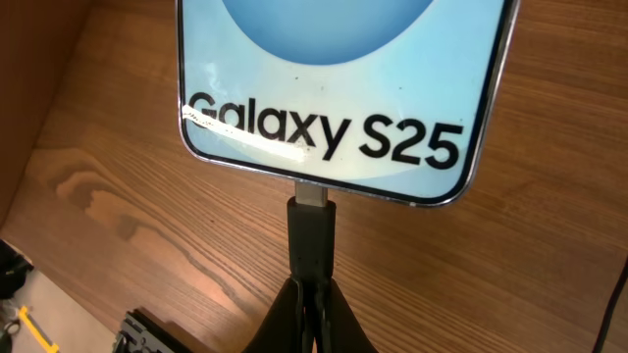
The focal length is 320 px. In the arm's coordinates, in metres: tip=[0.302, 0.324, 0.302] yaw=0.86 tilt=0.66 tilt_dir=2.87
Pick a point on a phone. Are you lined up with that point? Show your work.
Phone: pixel (339, 89)
Spot straight below the gripper: (391, 243)
Gap right in the image ≈ 0.018 m (measured parallel to the ground, though from here the point appears left of the landing spot)
Gap up in the image ≈ 0.047 m
Image right, in the arm's axes = (cos(yaw), sin(yaw)) = (cos(0.86), sin(0.86)) = (0.652, 0.758)
Image up, in the arm's axes = (-sin(yaw), cos(yaw)) = (-0.758, 0.652)
Move = gap right * image right + gap up * image up = 0.018 * (0.652, 0.758) + 0.047 * (-0.758, 0.652) = (-0.024, 0.044) m
Target = tip + move = (0.302, 0.324) + (-0.024, 0.044) = (0.278, 0.368) m
Distance to move = sqrt((-0.024)^2 + 0.044^2) = 0.050 m
Lined up (within 0.02 m)? 0.050 >= 0.02, so no
